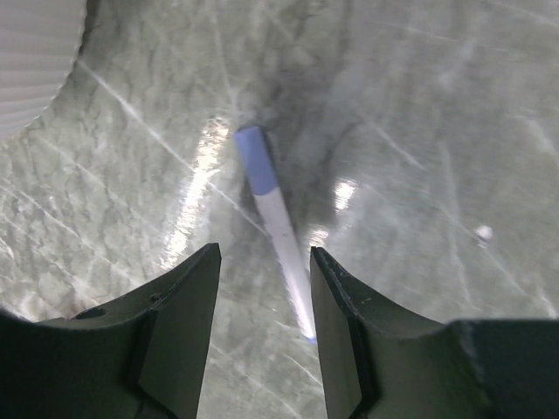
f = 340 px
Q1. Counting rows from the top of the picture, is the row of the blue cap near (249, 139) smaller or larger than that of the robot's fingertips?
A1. Smaller.

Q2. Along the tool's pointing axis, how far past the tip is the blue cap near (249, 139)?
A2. 42 millimetres.

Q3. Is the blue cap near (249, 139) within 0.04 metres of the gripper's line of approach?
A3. Yes.

